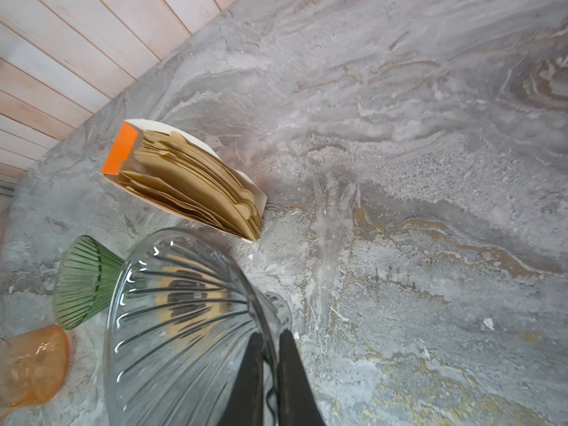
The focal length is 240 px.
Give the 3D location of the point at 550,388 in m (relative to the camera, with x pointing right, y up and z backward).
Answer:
(0.161, -0.100, -0.157)

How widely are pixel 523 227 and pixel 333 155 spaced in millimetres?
151

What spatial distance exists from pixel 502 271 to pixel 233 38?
1.322 ft

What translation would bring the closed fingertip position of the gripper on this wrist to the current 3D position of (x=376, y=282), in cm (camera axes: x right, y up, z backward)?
(8.4, -0.6, -11.2)

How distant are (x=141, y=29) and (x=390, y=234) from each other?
476 mm

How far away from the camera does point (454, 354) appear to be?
0.18 meters

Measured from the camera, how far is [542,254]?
171mm

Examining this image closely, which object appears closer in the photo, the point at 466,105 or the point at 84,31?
the point at 466,105

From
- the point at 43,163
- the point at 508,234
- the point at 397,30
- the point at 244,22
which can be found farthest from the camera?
the point at 43,163

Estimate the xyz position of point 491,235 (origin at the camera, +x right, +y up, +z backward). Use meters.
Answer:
(0.150, -0.015, -0.183)

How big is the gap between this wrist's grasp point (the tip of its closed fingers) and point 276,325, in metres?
0.13

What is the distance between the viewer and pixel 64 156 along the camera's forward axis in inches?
20.34

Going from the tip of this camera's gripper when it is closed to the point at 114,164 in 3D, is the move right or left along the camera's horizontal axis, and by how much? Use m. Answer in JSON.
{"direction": "left", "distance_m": 0.152}

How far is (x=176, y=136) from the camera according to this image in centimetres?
21.4

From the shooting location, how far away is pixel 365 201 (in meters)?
0.22

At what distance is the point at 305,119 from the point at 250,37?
0.17 m

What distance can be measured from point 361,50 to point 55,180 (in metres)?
0.66

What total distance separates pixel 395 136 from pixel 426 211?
7.0cm

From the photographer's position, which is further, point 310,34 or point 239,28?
point 239,28

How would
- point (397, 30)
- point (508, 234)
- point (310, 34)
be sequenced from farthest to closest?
point (310, 34), point (397, 30), point (508, 234)

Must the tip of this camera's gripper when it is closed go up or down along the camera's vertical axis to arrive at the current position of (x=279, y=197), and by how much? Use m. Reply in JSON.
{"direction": "up", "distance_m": 0.065}

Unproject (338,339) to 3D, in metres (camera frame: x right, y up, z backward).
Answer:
(0.046, -0.102, -0.210)

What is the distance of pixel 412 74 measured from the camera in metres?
0.23

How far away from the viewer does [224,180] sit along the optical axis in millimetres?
228

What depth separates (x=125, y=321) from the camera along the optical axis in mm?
127

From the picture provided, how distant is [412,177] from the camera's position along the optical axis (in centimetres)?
21.2
